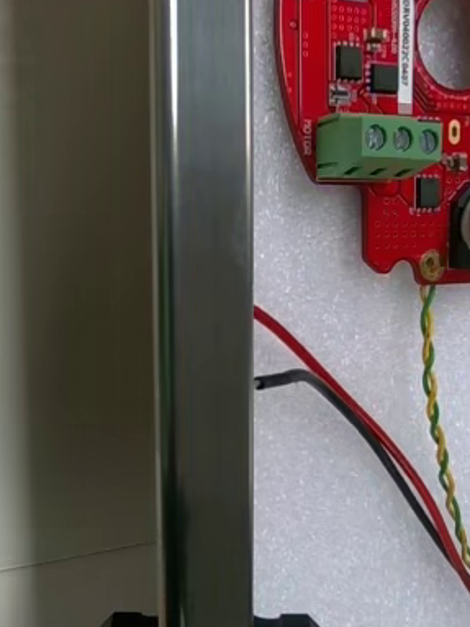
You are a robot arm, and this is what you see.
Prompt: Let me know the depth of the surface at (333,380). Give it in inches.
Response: About 6.2 in.

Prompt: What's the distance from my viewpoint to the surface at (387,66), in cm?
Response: About 14.8 cm.

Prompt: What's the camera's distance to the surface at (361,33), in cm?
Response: About 14.5 cm.

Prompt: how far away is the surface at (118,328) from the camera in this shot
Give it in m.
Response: About 0.127 m.

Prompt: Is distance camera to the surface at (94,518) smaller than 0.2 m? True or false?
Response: True.

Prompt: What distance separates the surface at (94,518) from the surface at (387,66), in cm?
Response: About 11.7 cm.

